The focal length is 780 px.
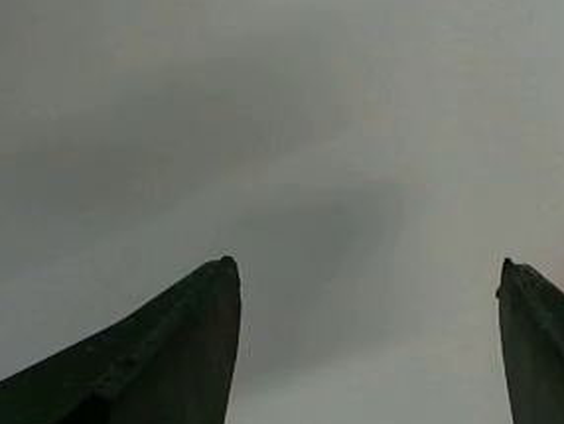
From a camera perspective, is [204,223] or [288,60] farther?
[204,223]

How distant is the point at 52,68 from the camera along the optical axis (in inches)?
7.29

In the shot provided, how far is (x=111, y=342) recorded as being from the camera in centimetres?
10.8

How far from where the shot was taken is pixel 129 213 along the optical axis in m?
0.203

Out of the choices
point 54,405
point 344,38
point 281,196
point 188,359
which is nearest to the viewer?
point 54,405

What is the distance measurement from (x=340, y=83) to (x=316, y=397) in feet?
0.319

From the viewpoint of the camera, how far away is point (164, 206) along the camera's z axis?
20.1 cm

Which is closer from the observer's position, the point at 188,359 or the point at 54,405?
the point at 54,405

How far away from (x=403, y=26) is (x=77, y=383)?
0.117m

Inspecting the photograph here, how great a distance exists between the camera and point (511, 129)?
0.188 m

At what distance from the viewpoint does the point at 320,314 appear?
0.711ft

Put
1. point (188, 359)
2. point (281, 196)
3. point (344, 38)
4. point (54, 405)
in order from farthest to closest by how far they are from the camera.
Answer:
point (281, 196), point (344, 38), point (188, 359), point (54, 405)

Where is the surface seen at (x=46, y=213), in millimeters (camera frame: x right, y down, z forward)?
(-58, 0, 203)

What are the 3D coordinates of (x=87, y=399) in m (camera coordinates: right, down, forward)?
(-0.020, 0.020, 0.087)

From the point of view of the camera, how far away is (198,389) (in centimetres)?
12.5

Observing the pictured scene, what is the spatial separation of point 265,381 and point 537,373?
0.428ft

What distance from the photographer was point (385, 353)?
22.3cm

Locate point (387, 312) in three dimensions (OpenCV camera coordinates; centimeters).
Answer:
(3.0, 2.8, 21.6)

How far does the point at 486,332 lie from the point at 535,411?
0.113m

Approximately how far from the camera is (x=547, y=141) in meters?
0.190

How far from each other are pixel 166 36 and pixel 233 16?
1.6cm

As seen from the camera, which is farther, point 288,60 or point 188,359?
point 288,60
